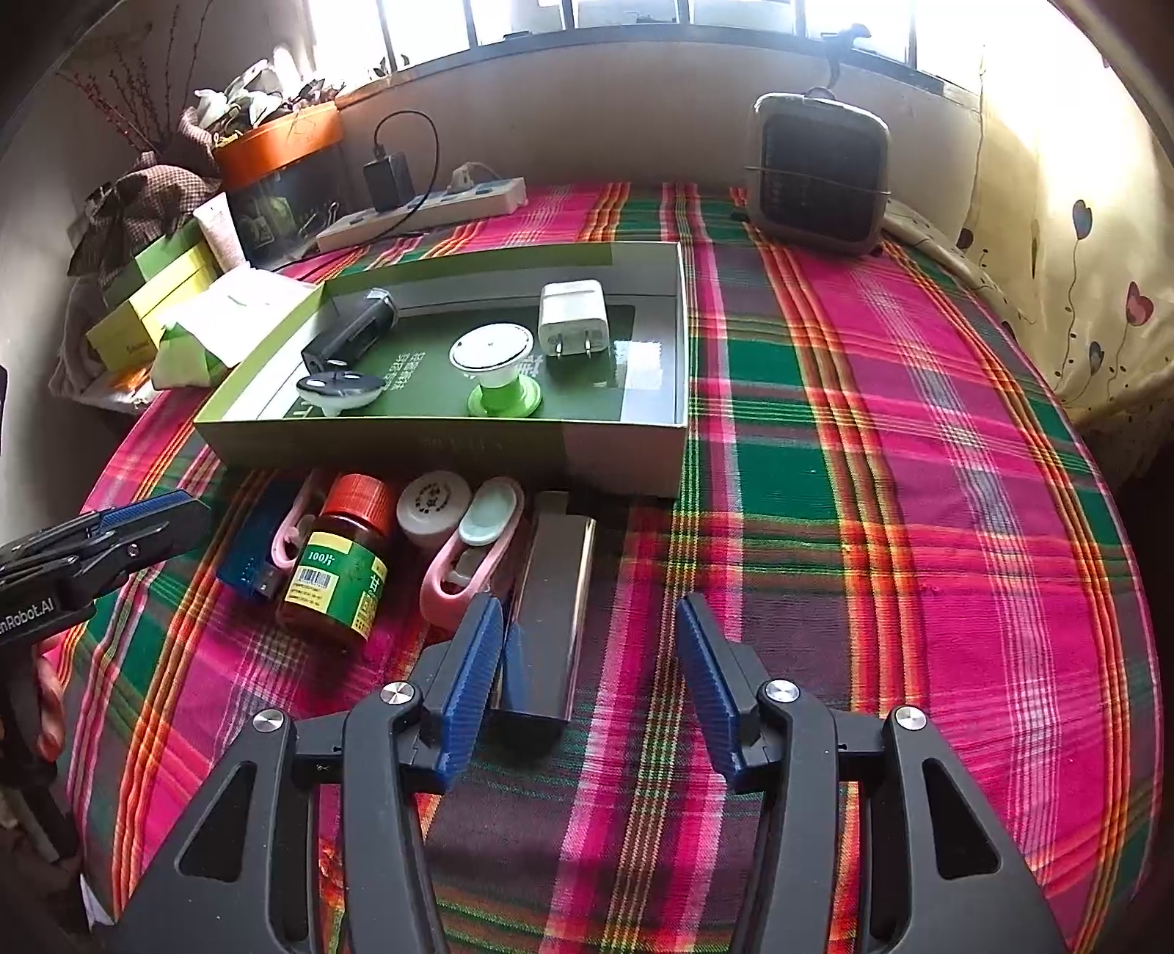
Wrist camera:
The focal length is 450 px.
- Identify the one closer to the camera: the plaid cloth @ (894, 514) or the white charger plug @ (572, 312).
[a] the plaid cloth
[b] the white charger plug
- [a]
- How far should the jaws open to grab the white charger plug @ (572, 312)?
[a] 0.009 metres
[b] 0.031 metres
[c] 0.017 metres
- [b]
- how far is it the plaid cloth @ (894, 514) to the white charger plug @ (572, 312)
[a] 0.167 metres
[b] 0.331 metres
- [a]
